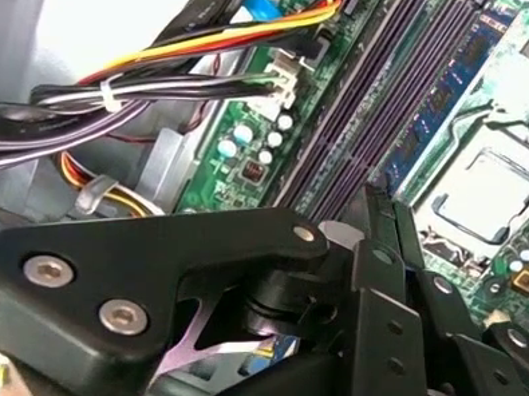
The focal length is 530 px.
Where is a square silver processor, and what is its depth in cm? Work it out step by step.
Pixel: (497, 181)
Edges: (450, 241), (525, 145)
Size in pixels = sqrt((525 - 450)^2 + (241 - 145)^2) = 122 px
Actual size ≈ 5.4 cm
Depth = focal length * actual size / size in pixels = 530 * 5.4 / 122 = 23.5 cm
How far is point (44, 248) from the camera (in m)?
0.075
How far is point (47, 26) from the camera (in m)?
0.226
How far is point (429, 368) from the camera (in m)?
0.105
